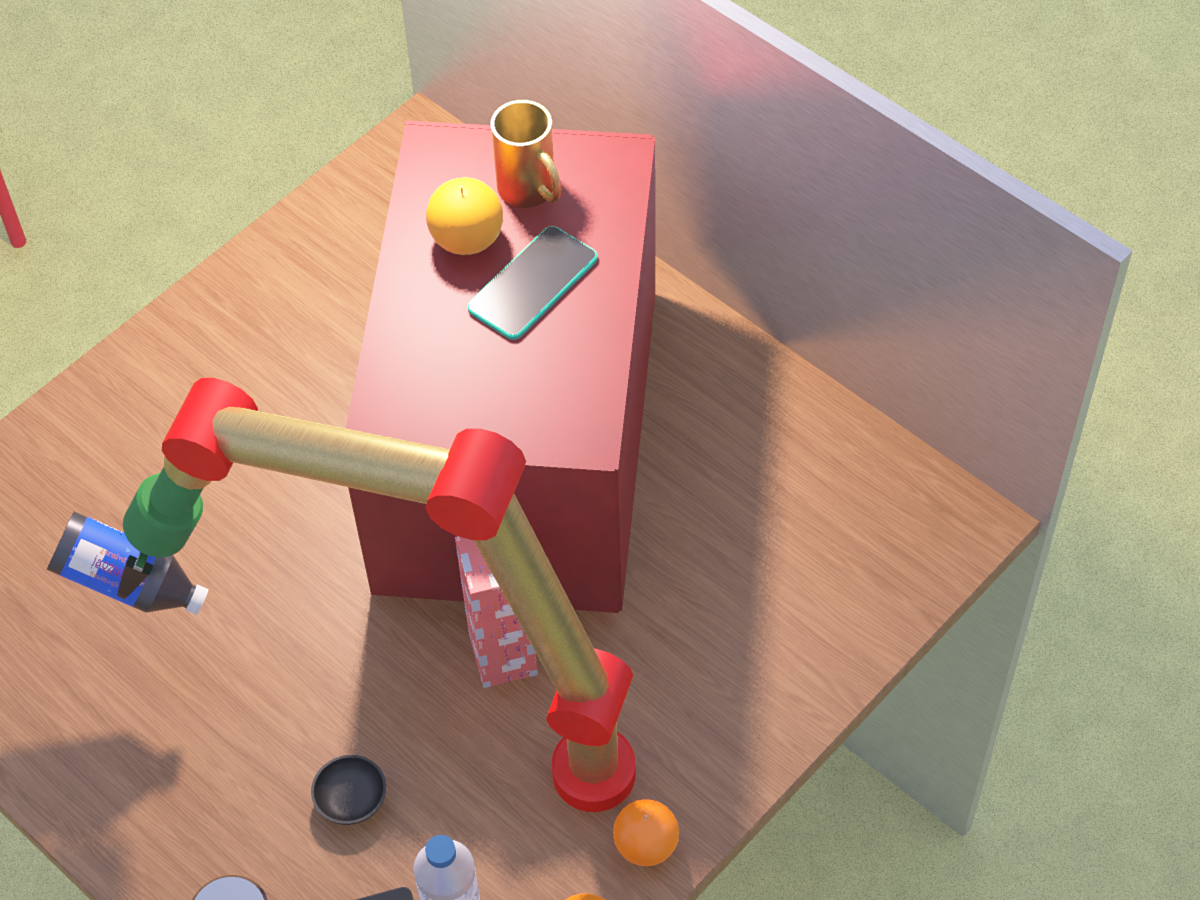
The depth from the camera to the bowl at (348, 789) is 2.40 meters.
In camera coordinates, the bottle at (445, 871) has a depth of 2.21 meters.
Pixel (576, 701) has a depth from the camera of 2.22 meters.
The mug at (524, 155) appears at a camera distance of 2.41 meters.
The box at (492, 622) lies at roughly 2.36 meters from the camera.
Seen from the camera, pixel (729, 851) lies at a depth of 2.36 meters.
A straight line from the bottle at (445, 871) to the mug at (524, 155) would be 0.77 meters long.
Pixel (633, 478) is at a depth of 2.57 meters.
